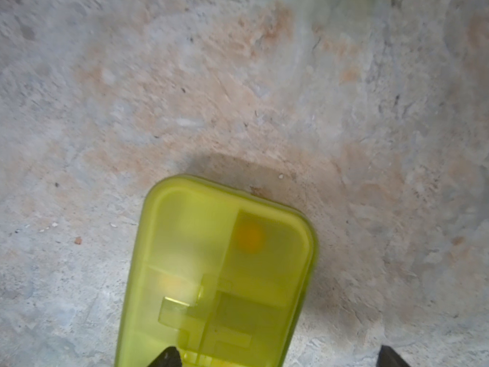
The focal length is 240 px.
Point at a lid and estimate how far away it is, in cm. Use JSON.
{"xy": [223, 253], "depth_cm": 9.7}
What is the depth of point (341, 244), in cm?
11.5
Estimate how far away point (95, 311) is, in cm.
12.4
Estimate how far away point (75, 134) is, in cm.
10.8
